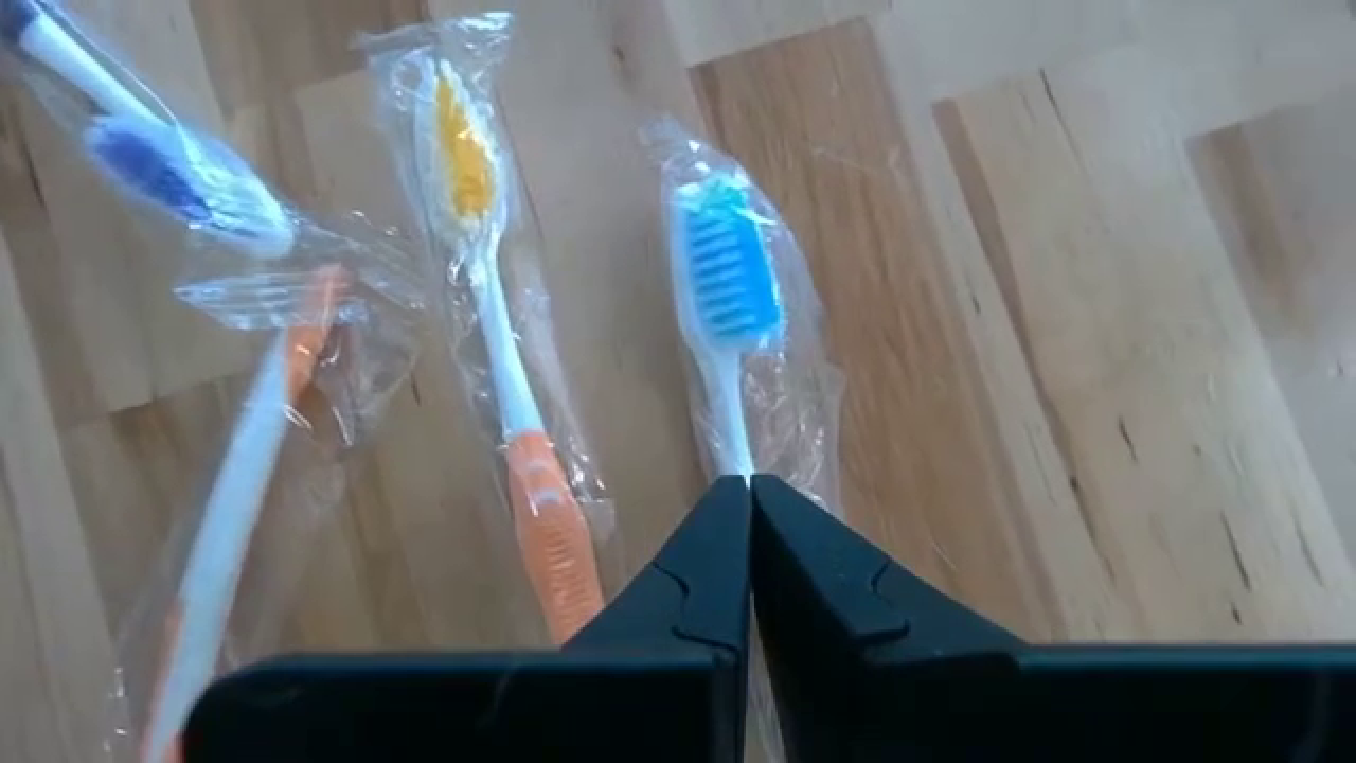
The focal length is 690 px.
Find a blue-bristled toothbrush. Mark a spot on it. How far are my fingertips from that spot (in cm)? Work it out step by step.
Where the fingertips would meet: at (758, 498), depth ≈ 10.9 cm
Blue-bristled toothbrush: at (727, 297), depth ≈ 12.3 cm
Ahead = object depth - fingertip depth = 12.3 - 10.9 = 1.4 cm
Right of the fingertips ≈ -0.4 cm
Down from the fingertips ≈ -3.3 cm
Straight-line distance = √(ahead² + right² + down²) = √(1.4² + (-0.4)² + (-3.3)²) = 3.6 cm
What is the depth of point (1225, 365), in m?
0.13
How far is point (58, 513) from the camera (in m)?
0.12
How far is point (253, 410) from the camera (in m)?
0.12
